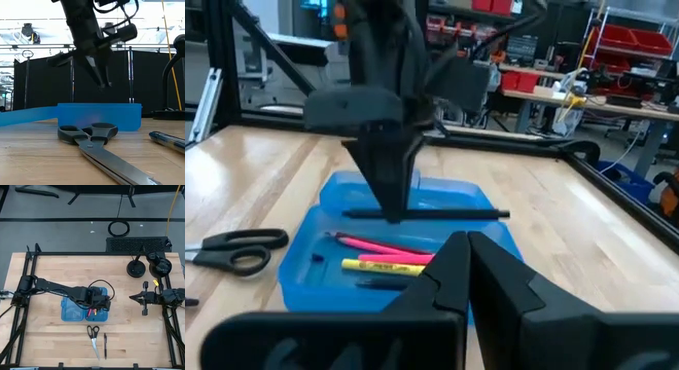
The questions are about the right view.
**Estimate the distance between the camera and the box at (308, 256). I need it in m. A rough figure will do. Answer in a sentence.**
The box at (308, 256) sits about 0.34 m away.

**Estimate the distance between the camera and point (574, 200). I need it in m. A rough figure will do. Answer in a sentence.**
Point (574, 200) sits about 0.55 m away.

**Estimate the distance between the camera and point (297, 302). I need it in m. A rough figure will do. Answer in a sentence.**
Point (297, 302) sits about 0.26 m away.

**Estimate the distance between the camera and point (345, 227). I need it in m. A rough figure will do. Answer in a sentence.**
Point (345, 227) sits about 0.38 m away.

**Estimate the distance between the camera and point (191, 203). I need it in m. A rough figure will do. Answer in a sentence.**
Point (191, 203) sits about 0.40 m away.

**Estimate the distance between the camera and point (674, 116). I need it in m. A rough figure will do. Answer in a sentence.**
Point (674, 116) sits about 2.42 m away.

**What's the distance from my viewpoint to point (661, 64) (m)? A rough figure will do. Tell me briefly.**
3.33 m, roughly.

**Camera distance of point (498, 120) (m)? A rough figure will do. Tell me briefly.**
3.25 m from the camera.

